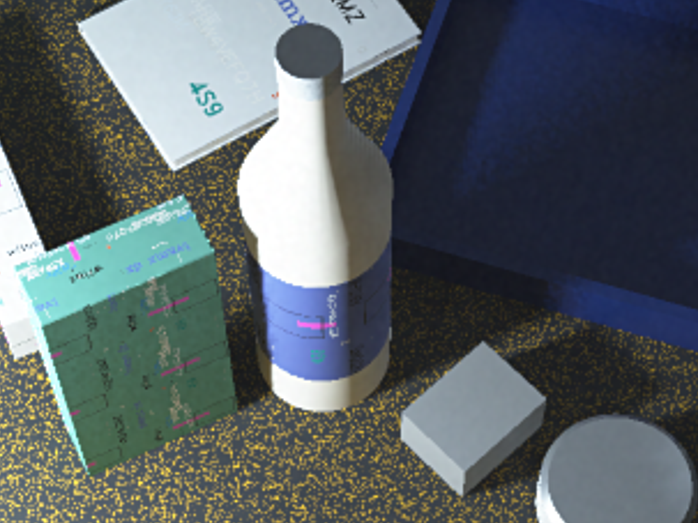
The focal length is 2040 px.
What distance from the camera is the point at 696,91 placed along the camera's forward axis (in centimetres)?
124.7

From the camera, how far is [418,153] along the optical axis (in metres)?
1.23

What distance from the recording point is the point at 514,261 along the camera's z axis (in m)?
1.16

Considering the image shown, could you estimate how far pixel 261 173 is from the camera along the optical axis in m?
0.98

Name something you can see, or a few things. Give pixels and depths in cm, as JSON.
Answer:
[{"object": "tray", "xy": [607, 141], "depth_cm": 123.0}, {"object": "bottle", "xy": [319, 236], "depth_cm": 98.1}]

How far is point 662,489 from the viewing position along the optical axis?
1.09 m

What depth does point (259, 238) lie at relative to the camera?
3.278 ft

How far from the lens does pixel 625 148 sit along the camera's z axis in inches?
48.34

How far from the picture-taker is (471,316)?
1.18m

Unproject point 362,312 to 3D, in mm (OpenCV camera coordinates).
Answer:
(7, 26, 1059)
